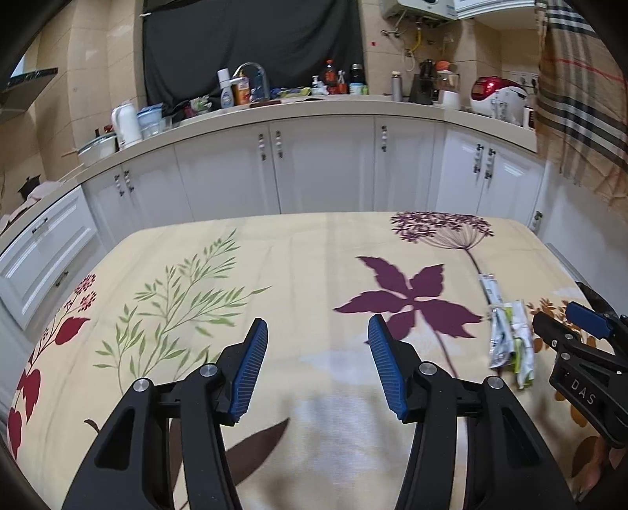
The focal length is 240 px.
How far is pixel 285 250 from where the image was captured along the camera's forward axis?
0.934 ft

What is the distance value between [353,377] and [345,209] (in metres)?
1.008

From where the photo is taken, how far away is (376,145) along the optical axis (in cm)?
91.7

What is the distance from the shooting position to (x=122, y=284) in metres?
0.252

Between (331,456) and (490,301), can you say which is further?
(490,301)

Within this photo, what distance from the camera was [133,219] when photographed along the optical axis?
98.5 centimetres

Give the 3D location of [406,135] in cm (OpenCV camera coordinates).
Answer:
(38.8, -55.4, 89.0)

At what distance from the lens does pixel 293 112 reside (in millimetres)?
793

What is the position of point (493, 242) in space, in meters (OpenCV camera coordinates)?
(0.244, -0.029, 0.268)

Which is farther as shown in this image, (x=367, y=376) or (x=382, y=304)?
(x=382, y=304)

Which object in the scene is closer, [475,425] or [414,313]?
[475,425]

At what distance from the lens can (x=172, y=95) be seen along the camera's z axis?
107.0 centimetres

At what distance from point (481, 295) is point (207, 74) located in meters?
1.711

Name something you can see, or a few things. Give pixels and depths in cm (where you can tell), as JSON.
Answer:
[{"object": "cluttered counter", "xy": [274, 98]}, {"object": "wrappers", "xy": [510, 337], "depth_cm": 14.1}, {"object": "cloth", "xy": [196, 274], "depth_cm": 26.0}]

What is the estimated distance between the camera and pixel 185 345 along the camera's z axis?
0.180 metres

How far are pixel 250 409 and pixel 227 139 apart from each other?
0.984 m

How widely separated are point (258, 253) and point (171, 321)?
130mm

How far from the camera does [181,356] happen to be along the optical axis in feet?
0.563
